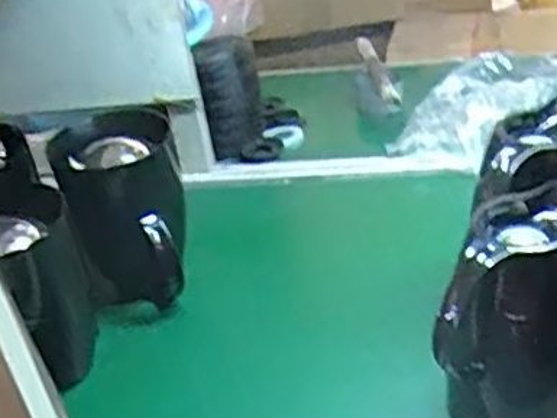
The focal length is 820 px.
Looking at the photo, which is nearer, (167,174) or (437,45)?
(167,174)

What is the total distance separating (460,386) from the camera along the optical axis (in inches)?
25.50

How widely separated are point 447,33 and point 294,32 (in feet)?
1.106

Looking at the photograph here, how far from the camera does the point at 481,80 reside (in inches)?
49.34

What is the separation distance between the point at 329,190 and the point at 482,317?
0.483 metres

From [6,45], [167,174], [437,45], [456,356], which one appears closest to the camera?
[456,356]

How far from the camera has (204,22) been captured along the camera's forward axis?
1.353 m

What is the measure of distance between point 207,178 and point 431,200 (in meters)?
0.303

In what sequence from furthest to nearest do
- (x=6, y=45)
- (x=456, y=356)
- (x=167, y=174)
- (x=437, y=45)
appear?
(x=437, y=45)
(x=6, y=45)
(x=167, y=174)
(x=456, y=356)

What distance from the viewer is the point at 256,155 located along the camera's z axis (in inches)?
47.96

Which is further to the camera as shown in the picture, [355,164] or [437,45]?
[437,45]

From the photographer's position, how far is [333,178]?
3.653 feet

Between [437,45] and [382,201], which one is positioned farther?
[437,45]

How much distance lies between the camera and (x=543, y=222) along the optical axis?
64.8 centimetres

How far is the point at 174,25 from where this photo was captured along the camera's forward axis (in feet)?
3.614

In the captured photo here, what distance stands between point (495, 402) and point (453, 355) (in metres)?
0.060

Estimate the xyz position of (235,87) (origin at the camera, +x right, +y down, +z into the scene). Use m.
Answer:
(-0.059, -0.167, 1.157)

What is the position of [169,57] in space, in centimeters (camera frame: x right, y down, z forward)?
(-14.5, -20.4, 113.8)

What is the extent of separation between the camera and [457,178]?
1.074 meters

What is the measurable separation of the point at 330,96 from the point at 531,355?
74.1cm

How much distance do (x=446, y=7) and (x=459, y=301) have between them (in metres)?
1.514

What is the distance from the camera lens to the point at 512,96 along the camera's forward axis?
1111 millimetres

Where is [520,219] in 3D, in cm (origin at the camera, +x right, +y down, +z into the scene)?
(19.4, 0.8, 65.1)
